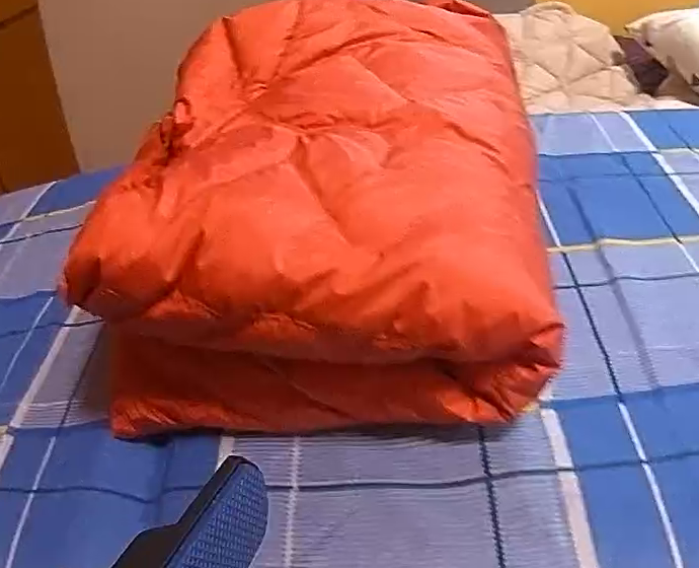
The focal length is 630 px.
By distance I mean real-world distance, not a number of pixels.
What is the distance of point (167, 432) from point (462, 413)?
6.82 inches

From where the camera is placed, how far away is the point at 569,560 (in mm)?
243

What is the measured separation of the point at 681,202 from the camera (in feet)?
1.554

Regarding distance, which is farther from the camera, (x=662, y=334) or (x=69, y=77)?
(x=69, y=77)

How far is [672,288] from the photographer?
0.385 metres

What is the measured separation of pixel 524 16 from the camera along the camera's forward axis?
1.045 meters

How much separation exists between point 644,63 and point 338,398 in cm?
105.5

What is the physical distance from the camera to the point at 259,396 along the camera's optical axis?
321 millimetres

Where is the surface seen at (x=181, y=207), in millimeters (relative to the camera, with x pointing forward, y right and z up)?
(282, -79, 34)

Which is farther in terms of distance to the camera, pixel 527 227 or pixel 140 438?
pixel 140 438

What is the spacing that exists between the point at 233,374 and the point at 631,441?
0.209 meters

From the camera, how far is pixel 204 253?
26.8 cm

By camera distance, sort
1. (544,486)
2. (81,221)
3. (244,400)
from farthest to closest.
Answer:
(81,221) > (244,400) > (544,486)

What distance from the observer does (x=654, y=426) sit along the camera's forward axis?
11.50 inches

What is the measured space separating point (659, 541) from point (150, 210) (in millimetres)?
278

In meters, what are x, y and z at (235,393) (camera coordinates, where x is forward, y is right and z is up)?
(0.324, -0.062, -0.056)

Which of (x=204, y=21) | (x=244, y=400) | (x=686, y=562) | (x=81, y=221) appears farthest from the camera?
(x=204, y=21)

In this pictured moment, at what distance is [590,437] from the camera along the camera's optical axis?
296 mm

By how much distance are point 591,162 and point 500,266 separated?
1.116 feet

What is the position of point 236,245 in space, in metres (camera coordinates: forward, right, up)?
(0.267, -0.049, 0.016)

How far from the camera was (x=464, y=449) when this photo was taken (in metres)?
0.303

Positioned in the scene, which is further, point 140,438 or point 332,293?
point 140,438

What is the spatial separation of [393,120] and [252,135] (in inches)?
3.07
